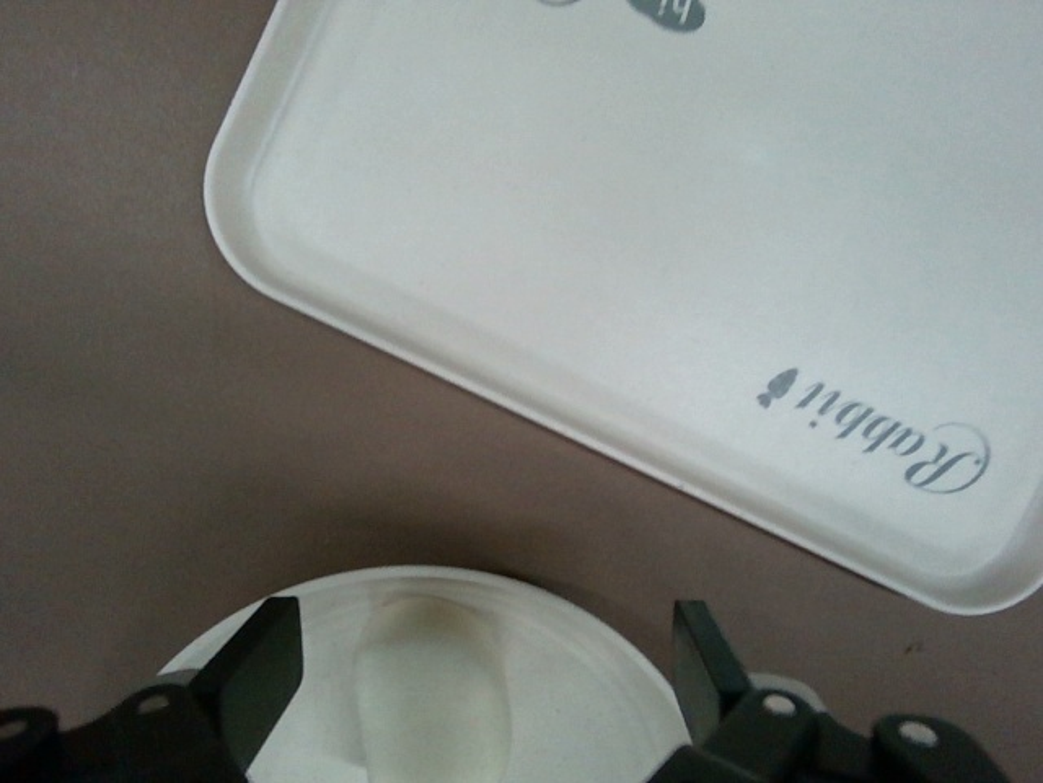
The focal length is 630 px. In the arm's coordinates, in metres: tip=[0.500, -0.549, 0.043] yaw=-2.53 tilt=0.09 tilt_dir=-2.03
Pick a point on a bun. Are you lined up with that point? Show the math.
Bun: pixel (432, 703)
Going straight down, the gripper lands at: (485, 593)
Gap right in the picture ≈ -0.016 m
Gap up in the picture ≈ -0.024 m
Picture right, in the arm's axes = (cos(yaw), sin(yaw)) = (cos(-2.53), sin(-2.53)) = (-0.819, -0.574)
Picture up, in the arm's axes = (-sin(yaw), cos(yaw)) = (0.574, -0.819)
Move = gap right * picture right + gap up * picture up = -0.016 * (-0.819, -0.574) + (-0.024) * (0.574, -0.819) = (-0.001, 0.029) m
Target = tip + move = (0.500, -0.549) + (-0.001, 0.029) = (0.499, -0.520) m
Length of the move = sqrt((-0.001)^2 + 0.029^2) = 0.029 m
Lined up (within 0.02 m)? 0.029 >= 0.02, so no
